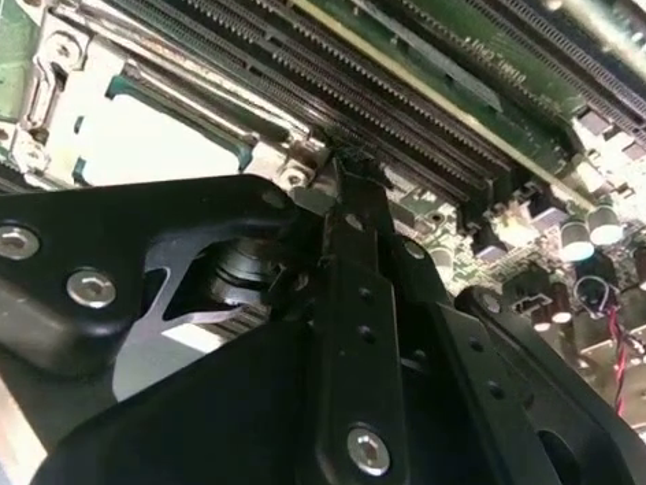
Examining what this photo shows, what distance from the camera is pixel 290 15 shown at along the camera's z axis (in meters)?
0.121

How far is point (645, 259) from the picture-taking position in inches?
6.32

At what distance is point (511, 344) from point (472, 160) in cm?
5.5

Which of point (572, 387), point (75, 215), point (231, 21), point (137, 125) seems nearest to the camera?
point (75, 215)

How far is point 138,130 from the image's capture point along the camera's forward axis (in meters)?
0.148

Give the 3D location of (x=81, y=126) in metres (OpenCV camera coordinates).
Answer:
(-0.069, -0.033, 0.151)

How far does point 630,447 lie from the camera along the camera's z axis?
0.293 feet

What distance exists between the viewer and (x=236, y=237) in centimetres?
10.6

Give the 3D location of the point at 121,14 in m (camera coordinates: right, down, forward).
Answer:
(-0.049, -0.055, 0.128)

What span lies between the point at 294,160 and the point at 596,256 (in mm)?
95

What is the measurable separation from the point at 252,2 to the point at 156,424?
0.095m

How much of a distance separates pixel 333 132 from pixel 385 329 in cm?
7.5

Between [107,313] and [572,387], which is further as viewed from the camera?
[572,387]

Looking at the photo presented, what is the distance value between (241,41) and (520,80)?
0.222ft

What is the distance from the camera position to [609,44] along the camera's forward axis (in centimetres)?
11.4

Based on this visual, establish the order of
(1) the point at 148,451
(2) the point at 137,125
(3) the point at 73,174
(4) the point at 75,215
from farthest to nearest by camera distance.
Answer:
(3) the point at 73,174
(2) the point at 137,125
(4) the point at 75,215
(1) the point at 148,451

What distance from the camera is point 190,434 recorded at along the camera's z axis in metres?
0.063

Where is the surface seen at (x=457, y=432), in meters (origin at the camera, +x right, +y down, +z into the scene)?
(0.019, 0.027, 0.079)

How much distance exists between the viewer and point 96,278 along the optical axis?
0.073 metres

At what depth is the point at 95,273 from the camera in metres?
0.073

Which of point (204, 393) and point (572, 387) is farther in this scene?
point (572, 387)

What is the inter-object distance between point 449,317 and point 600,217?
0.079 m

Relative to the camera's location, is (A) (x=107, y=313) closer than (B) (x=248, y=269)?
Yes
